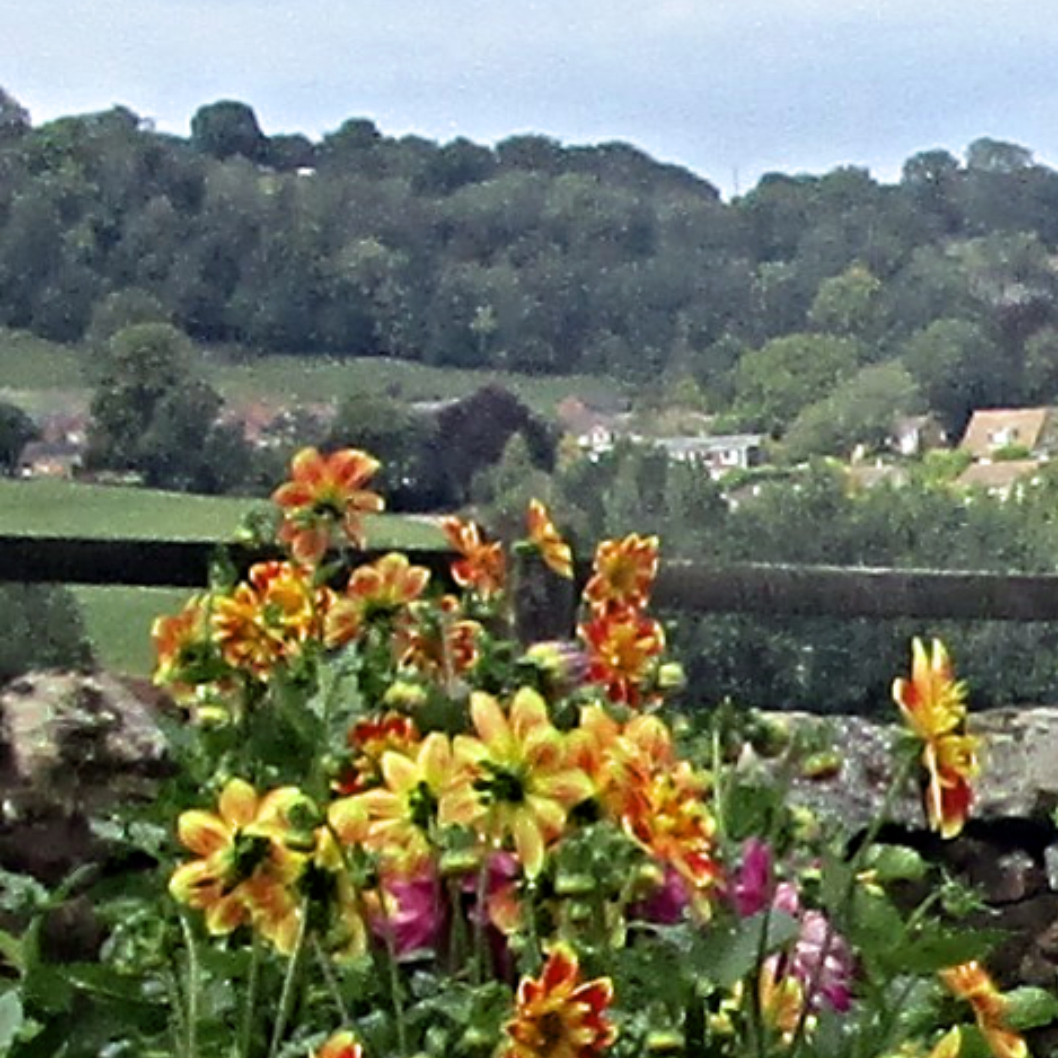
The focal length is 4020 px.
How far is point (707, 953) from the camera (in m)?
1.95
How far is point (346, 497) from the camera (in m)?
2.77
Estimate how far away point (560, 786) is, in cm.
186.3
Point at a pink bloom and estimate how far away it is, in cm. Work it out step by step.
Pixel: (817, 955)
Opposite edges: (783, 883), (844, 1009)
Span in pixels = √((844 - 783)² + (1009 - 883)²) = 140 px
Real span ≈ 7.5 cm
Depth = focal length · real span / span in pixels = 4020 · 7.5 / 140 = 215.4 cm
